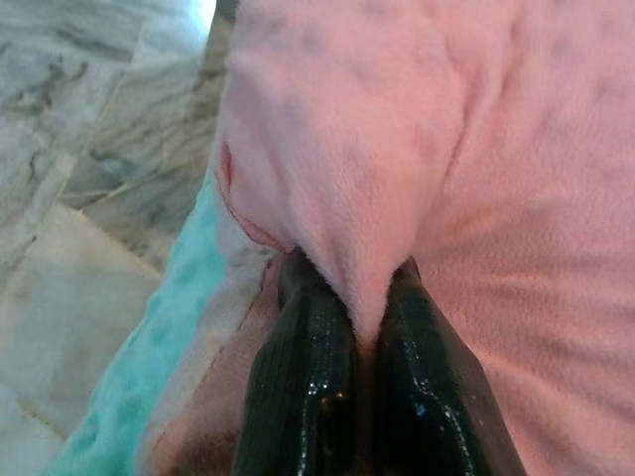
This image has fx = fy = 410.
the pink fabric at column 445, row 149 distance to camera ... 9.8cm.
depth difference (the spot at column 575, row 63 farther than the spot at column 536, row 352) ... 2.0cm.
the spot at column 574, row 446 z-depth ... 8.3cm.
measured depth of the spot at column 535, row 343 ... 9.2cm.
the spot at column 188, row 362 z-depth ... 9.7cm.
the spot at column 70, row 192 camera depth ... 64.3cm.
